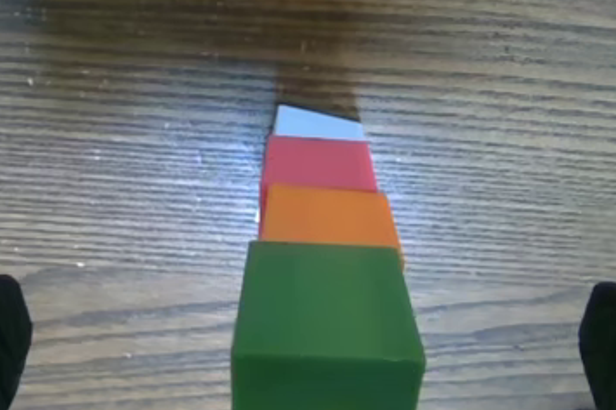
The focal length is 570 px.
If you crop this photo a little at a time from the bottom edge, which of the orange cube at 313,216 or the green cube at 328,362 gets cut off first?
the green cube
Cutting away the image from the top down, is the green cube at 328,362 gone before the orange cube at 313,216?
no
